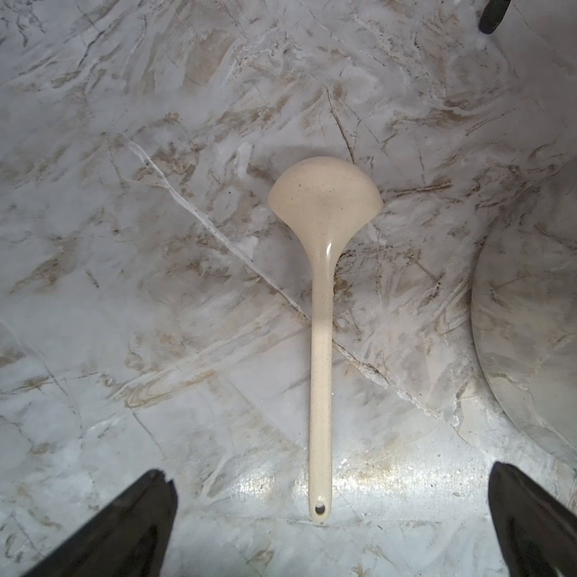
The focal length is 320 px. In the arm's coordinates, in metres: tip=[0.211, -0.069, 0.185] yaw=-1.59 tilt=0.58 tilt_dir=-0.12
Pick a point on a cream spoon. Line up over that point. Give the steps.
Cream spoon: pixel (322, 299)
Spot straight below the gripper: (319, 393)
Error right in the picture: about 0.001 m
Error up in the picture: about 0.066 m
Picture right, in the arm's axes = (cos(yaw), sin(yaw)) = (cos(-1.59), sin(-1.59)) = (-0.019, -1.000)
Picture up, in the arm's axes = (-sin(yaw), cos(yaw)) = (1.000, -0.019)
Move = error right * picture right + error up * picture up = 0.001 * (-0.019, -1.000) + 0.066 * (1.000, -0.019) = (0.066, -0.002) m
Target = tip + move = (0.211, -0.069) + (0.066, -0.002) = (0.277, -0.071) m
Distance to move = sqrt(0.066^2 + (-0.002)^2) = 0.066 m
Lined up already (within 0.02 m)? 0.066 >= 0.02, so no
